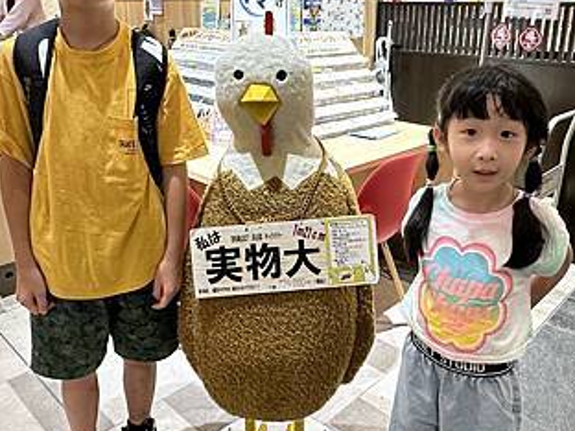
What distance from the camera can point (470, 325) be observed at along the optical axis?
115cm

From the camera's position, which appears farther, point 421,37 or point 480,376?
point 421,37

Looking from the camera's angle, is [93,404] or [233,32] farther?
[233,32]

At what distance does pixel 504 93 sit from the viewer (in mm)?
1003

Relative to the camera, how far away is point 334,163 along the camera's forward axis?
4.17 feet

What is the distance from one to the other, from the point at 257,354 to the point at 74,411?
691mm

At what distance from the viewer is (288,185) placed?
118 cm

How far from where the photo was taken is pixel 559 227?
3.62 feet

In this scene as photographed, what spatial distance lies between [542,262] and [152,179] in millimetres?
896

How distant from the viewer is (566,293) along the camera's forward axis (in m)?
2.80

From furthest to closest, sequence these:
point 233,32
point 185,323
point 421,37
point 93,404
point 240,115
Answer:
point 421,37 → point 233,32 → point 93,404 → point 185,323 → point 240,115

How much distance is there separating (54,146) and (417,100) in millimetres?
3061

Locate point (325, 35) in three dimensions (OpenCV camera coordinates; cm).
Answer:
(21, -98, 280)

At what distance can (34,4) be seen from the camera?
160 inches

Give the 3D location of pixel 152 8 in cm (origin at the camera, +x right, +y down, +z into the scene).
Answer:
(-159, -246, 619)

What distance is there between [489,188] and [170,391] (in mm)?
1584

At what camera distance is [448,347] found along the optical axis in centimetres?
118

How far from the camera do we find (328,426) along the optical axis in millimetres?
1976

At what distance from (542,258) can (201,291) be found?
731 mm

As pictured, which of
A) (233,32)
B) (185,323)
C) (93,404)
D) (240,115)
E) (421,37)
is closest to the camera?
(240,115)

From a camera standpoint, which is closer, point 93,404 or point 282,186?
point 282,186

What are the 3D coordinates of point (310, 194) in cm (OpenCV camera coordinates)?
(5, -5, 119)

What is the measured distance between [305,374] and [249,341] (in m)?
0.15
